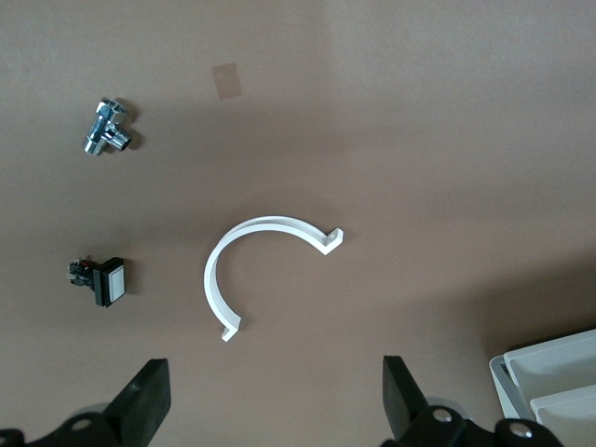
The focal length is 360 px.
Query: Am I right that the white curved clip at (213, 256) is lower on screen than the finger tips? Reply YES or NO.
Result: NO
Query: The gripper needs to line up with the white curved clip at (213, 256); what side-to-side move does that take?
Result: 0.087 m to the left
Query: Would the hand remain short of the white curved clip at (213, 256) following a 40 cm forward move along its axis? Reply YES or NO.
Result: NO
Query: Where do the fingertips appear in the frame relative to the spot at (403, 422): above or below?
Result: above
